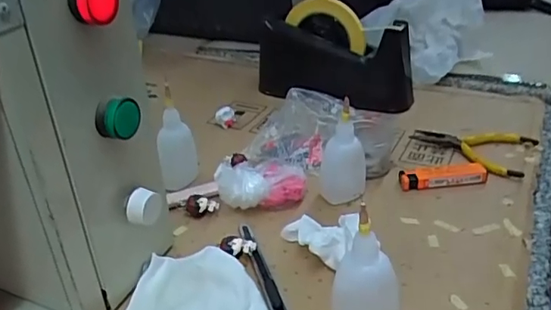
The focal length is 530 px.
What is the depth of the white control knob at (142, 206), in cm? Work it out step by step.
Edge pixels: (143, 187), (143, 225)
Actual span parallel to the image plane ~ 2.7 cm
Span in the image = 225 - 187 = 38 px
Distance = focal length * actual span / span in the image = 530 * 2.7 / 38 = 37.7 cm
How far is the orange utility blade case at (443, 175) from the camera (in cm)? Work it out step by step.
Edge pixels: (398, 181), (487, 171)
Actual span parallel to the image plane ~ 8.5 cm
Span in the image = sqrt((487 - 398)**2 + (181 - 171)**2) = 90 px
Distance = focal length * actual span / span in the image = 530 * 8.5 / 90 = 50.1 cm
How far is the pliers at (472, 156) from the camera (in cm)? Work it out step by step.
Edge pixels: (409, 135), (538, 144)
Actual span parallel to the image plane ~ 13.6 cm
Span in the image = sqrt((538 - 409)**2 + (144 - 135)**2) = 129 px
Distance = focal length * actual span / span in the image = 530 * 13.6 / 129 = 55.9 cm
